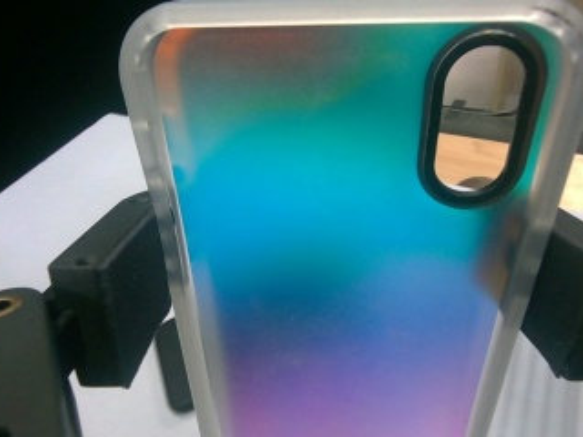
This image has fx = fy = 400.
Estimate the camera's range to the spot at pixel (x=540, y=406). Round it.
23 centimeters
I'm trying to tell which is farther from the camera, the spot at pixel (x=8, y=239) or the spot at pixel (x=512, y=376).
the spot at pixel (x=8, y=239)
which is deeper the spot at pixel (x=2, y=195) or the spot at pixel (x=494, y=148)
the spot at pixel (x=2, y=195)
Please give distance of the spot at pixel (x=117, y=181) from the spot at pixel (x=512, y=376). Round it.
46 centimeters
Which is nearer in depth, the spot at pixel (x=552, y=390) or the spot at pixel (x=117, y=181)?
the spot at pixel (x=552, y=390)
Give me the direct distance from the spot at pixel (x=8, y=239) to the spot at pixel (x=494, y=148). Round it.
56 centimeters
